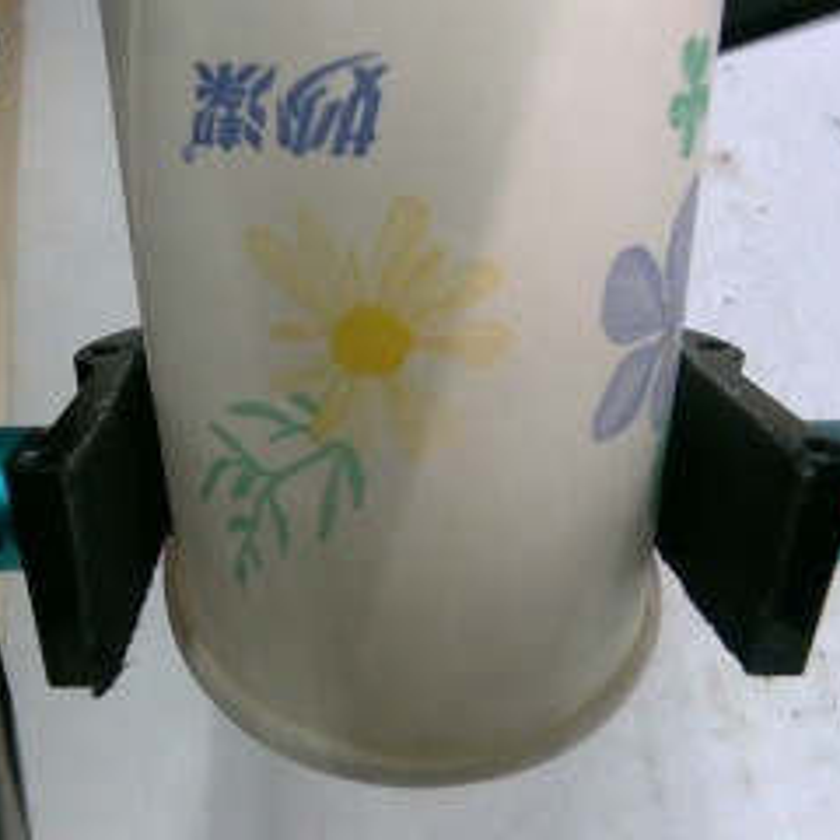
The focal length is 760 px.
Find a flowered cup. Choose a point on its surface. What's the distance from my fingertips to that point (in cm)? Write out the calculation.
Where the fingertips would meet: at (399, 463), depth ≈ 11.2 cm
Flowered cup: at (407, 166), depth ≈ 6.6 cm
Ahead = object depth - fingertip depth = 6.6 - 11.2 = -4.6 cm
Right of the fingertips ≈ -0.3 cm
Down from the fingertips ≈ -2.8 cm
Distance = √(ahead² + right² + down²) = √((-4.6)² + (-0.3)² + (-2.8)²) = 5.4 cm
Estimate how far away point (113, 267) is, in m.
0.198
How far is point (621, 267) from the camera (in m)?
0.074
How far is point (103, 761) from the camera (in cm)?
16.0
